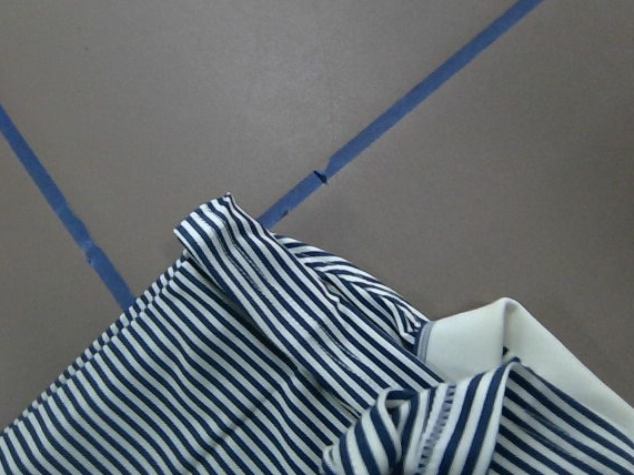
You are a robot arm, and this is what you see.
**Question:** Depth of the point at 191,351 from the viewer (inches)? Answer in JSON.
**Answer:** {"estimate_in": 10.1}

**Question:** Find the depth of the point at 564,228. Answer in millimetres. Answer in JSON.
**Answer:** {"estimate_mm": 263}

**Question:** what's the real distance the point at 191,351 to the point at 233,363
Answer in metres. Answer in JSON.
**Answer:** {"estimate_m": 0.022}

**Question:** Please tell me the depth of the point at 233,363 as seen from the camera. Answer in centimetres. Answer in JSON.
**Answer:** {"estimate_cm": 25.5}

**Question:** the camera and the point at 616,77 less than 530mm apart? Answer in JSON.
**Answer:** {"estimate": true}

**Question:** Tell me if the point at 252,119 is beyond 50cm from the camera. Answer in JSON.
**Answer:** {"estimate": false}

